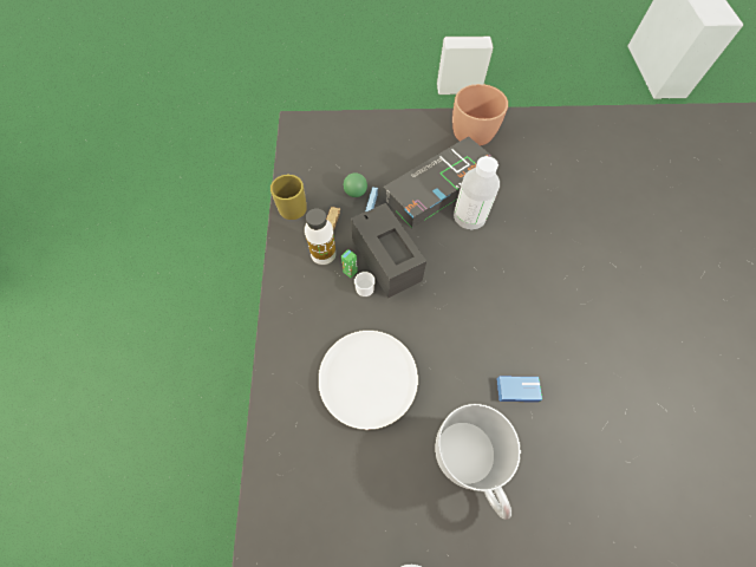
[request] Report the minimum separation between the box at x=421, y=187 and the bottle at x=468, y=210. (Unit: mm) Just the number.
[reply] 13
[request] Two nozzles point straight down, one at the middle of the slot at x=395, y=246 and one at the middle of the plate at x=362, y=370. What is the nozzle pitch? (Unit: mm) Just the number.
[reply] 192
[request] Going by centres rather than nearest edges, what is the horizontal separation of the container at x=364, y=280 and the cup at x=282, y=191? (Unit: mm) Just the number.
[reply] 208
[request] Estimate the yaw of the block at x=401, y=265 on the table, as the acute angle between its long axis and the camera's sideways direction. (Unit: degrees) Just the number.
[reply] 61
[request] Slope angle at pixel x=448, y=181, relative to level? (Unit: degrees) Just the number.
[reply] 0
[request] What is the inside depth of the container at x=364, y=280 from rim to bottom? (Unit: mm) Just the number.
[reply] 21
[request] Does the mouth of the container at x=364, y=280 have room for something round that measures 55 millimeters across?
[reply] No.
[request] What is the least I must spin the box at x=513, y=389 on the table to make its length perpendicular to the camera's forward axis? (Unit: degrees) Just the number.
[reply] 1
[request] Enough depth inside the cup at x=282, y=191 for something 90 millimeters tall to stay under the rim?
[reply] No.
